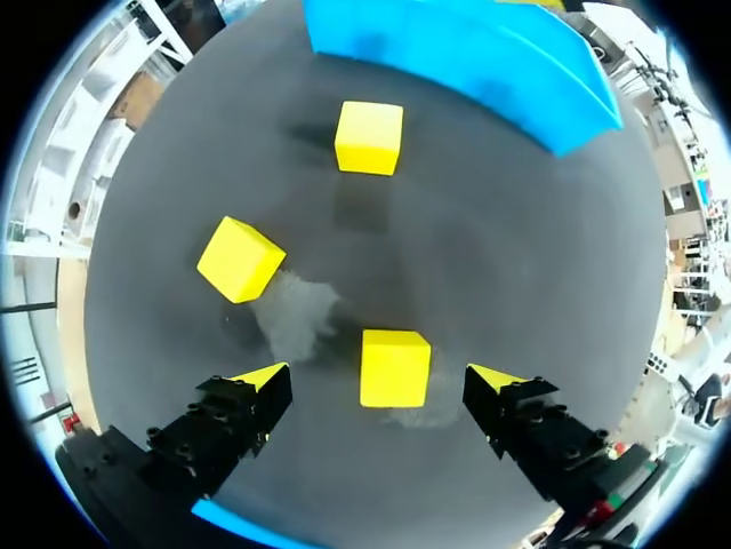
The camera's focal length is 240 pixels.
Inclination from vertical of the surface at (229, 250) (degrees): 89 deg
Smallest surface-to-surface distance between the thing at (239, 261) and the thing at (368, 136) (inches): 2 in
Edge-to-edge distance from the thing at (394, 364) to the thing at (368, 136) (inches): 3 in
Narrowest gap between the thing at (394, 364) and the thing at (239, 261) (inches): 2 in
